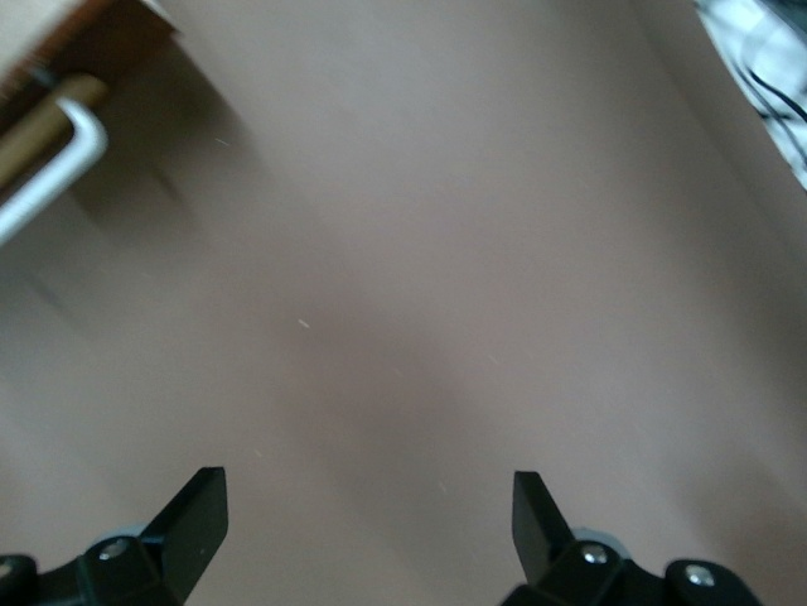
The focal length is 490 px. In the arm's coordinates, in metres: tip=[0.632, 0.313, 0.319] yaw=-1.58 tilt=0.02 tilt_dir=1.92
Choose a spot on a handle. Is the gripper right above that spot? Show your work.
Handle: pixel (85, 148)
Where the gripper would land: (399, 324)
Error right in the picture ≈ -0.203 m
Error up in the picture ≈ 0.146 m
Picture right, in the arm's axes = (cos(yaw), sin(yaw)) = (cos(-1.58), sin(-1.58)) = (-0.009, -1.000)
Picture up, in the arm's axes = (-sin(yaw), cos(yaw)) = (1.000, -0.009)
Move = error right · picture right + error up · picture up = -0.203 · (-0.009, -1.000) + 0.146 · (1.000, -0.009) = (0.148, 0.202) m
Goal = tip + move = (0.632, 0.313) + (0.148, 0.202) = (0.780, 0.515) m
Length of the move = √(0.148² + 0.202²) = 0.250 m
Lined up (within 0.02 m)? 0.250 ≥ 0.02, so no
